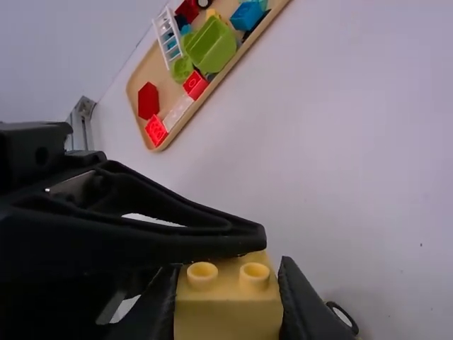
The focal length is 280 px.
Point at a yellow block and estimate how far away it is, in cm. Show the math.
Location: (228, 316)
Opposite edges: (176, 295), (279, 295)
Span in the image = 279 - 176 = 103 px
Actual span ≈ 2.9 cm
Depth = focal length × actual span / span in the image = 280 × 2.9 / 103 = 7.9 cm
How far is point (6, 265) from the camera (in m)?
0.070
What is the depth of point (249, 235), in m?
0.094
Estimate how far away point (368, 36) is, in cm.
26.7
